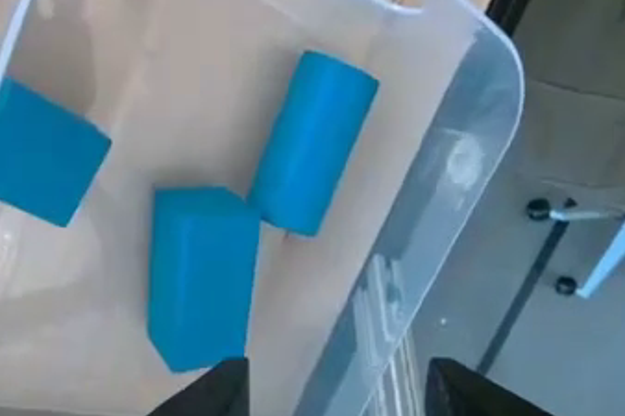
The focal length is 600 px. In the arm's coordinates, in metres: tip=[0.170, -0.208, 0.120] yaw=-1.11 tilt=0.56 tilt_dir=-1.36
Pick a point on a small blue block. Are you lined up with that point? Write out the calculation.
Small blue block: pixel (43, 148)
Where the gripper would land: (113, 177)
Offset right in the picture ~ -0.029 m
Offset up in the picture ~ 0.025 m
Picture right, in the arm's axes = (cos(yaw), sin(yaw)) = (cos(-1.11), sin(-1.11)) = (0.445, -0.896)
Picture up, in the arm's axes = (-sin(yaw), cos(yaw)) = (0.896, 0.445)
Move = offset right * picture right + offset up * picture up = -0.029 * (0.445, -0.896) + 0.025 * (0.896, 0.445) = (0.009, 0.037) m
Goal = tip + move = (0.170, -0.208) + (0.009, 0.037) = (0.179, -0.171) m
Length of the move = sqrt(0.009**2 + 0.037**2) = 0.038 m
Lined up (within 0.02 m)? 0.038 >= 0.02, so no
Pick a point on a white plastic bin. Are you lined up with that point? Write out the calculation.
White plastic bin: pixel (171, 28)
Where the gripper would land: (113, 177)
Offset right in the picture ~ 0.026 m
Offset up in the picture ~ 0.051 m
Picture right, in the arm's axes = (cos(yaw), sin(yaw)) = (cos(-1.11), sin(-1.11)) = (0.445, -0.896)
Picture up, in the arm's axes = (-sin(yaw), cos(yaw)) = (0.896, 0.445)
Move = offset right * picture right + offset up * picture up = 0.026 * (0.445, -0.896) + 0.051 * (0.896, 0.445) = (0.057, -0.001) m
Goal = tip + move = (0.170, -0.208) + (0.057, -0.001) = (0.227, -0.209) m
Length of the move = sqrt(0.057**2 + (-0.001)**2) = 0.057 m
Lined up (within 0.02 m)? 0.057 >= 0.02, so no
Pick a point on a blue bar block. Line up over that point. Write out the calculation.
Blue bar block: pixel (331, 87)
Where the gripper would land: (113, 177)
Offset right in the picture ~ 0.073 m
Offset up in the picture ~ 0.031 m
Picture right, in the arm's axes = (cos(yaw), sin(yaw)) = (cos(-1.11), sin(-1.11)) = (0.445, -0.896)
Picture up, in the arm's axes = (-sin(yaw), cos(yaw)) = (0.896, 0.445)
Move = offset right * picture right + offset up * picture up = 0.073 * (0.445, -0.896) + 0.031 * (0.896, 0.445) = (0.060, -0.052) m
Goal = tip + move = (0.170, -0.208) + (0.060, -0.052) = (0.230, -0.260) m
Length of the move = sqrt(0.060**2 + (-0.052)**2) = 0.079 m
Lined up before the move (within 0.02 m)? 0.079 >= 0.02, so no
